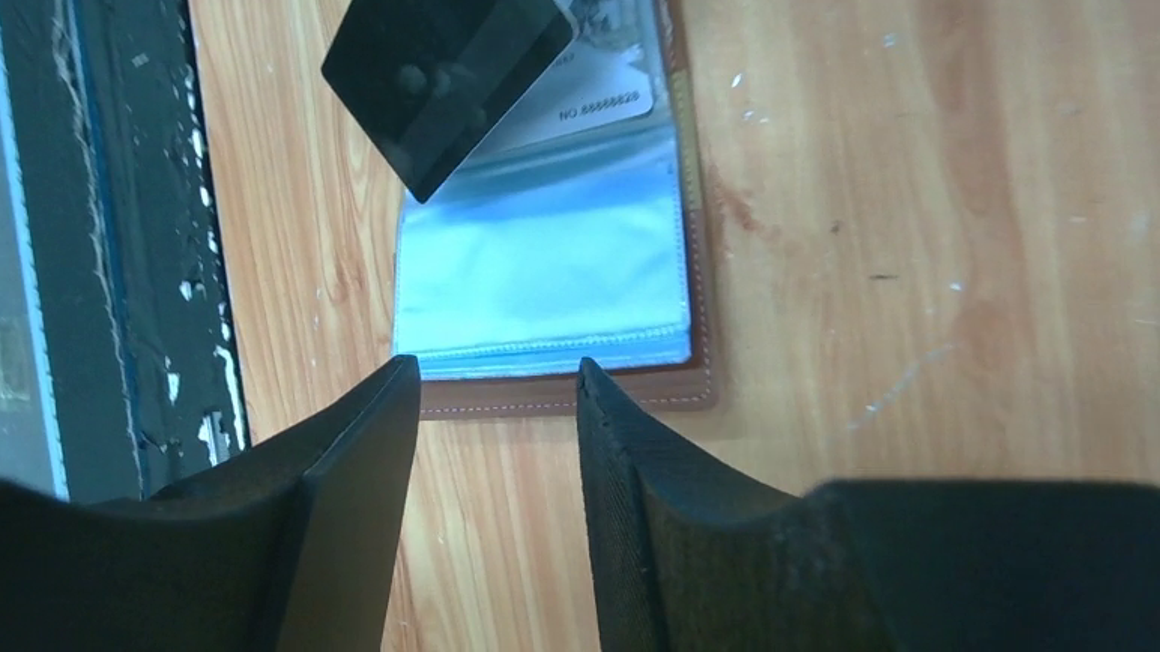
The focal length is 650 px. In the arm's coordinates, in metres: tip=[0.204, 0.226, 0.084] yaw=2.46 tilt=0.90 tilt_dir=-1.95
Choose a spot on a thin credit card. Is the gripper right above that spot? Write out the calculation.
Thin credit card: pixel (445, 47)
Going straight down, the gripper lands at: (547, 352)
Gap right in the image ≈ -0.018 m
Gap up in the image ≈ 0.081 m
Image right, in the arm's axes = (cos(yaw), sin(yaw)) = (cos(2.46), sin(2.46)) = (-0.777, 0.630)
Image up, in the arm's axes = (-sin(yaw), cos(yaw)) = (-0.630, -0.777)
Move = gap right * image right + gap up * image up = -0.018 * (-0.777, 0.630) + 0.081 * (-0.630, -0.777) = (-0.037, -0.074) m
New position = tip + move = (0.204, 0.226) + (-0.037, -0.074) = (0.167, 0.152) m
Length of the move = sqrt((-0.037)^2 + (-0.074)^2) = 0.083 m
Lined up (within 0.02 m)? 0.083 >= 0.02, so no
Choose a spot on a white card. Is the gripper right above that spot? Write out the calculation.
White card: pixel (591, 92)
Going straight down, the gripper lands at: (547, 352)
Gap right in the image ≈ 0.009 m
Gap up in the image ≈ 0.077 m
Image right, in the arm's axes = (cos(yaw), sin(yaw)) = (cos(2.46), sin(2.46)) = (-0.777, 0.630)
Image up, in the arm's axes = (-sin(yaw), cos(yaw)) = (-0.630, -0.777)
Move = gap right * image right + gap up * image up = 0.009 * (-0.777, 0.630) + 0.077 * (-0.630, -0.777) = (-0.056, -0.054) m
New position = tip + move = (0.204, 0.226) + (-0.056, -0.054) = (0.148, 0.172) m
Length of the move = sqrt((-0.056)^2 + (-0.054)^2) = 0.078 m
Lined up (within 0.02 m)? 0.078 >= 0.02, so no
